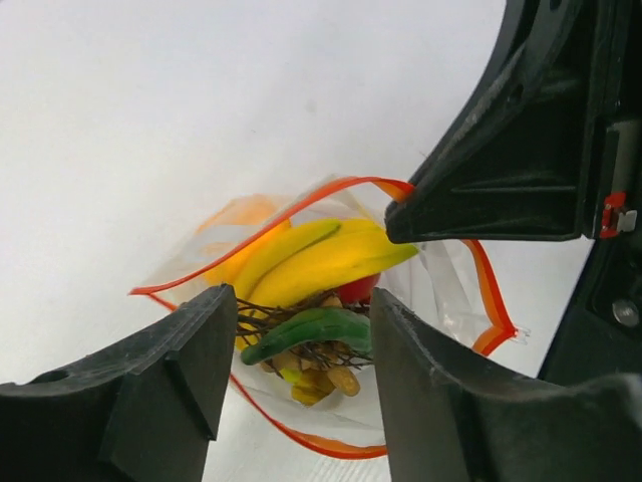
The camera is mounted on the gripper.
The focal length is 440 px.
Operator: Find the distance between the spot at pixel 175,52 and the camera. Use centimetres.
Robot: 49.0 cm.
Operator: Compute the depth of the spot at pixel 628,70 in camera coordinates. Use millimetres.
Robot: 149 mm.
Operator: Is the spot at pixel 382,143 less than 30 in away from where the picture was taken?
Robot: Yes.
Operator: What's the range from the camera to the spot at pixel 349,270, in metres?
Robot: 0.282 m.
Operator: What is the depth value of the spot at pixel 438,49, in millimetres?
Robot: 558 mm.
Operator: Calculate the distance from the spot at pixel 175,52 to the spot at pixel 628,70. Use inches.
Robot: 18.2 in.
